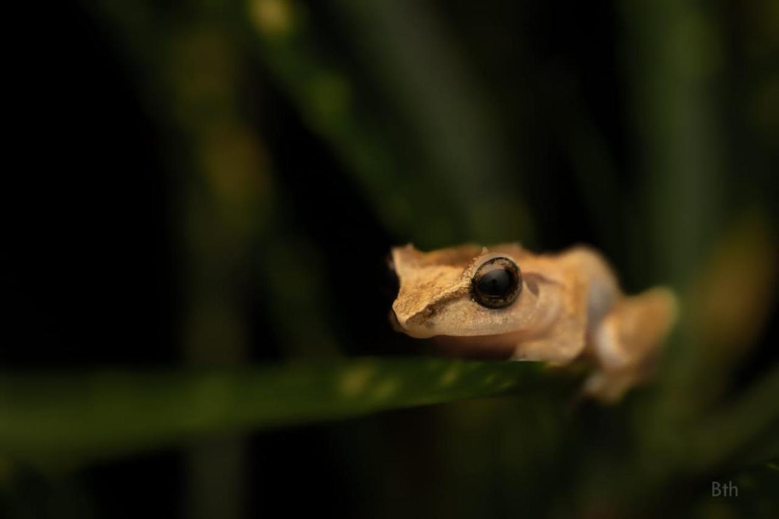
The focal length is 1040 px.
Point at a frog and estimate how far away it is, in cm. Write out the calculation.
Location: (534, 310)
Endpoints: (399, 282), (663, 338)
Size in pixels = sqrt((663 - 399)^2 + (338 - 282)^2) = 270 px
Actual size ≈ 2.0 cm
Depth = focal length * actual size / size in pixels = 1040 * 2.0 / 270 = 7.7 cm
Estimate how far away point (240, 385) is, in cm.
4.9
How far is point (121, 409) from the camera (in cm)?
4.6
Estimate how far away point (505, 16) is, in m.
0.102
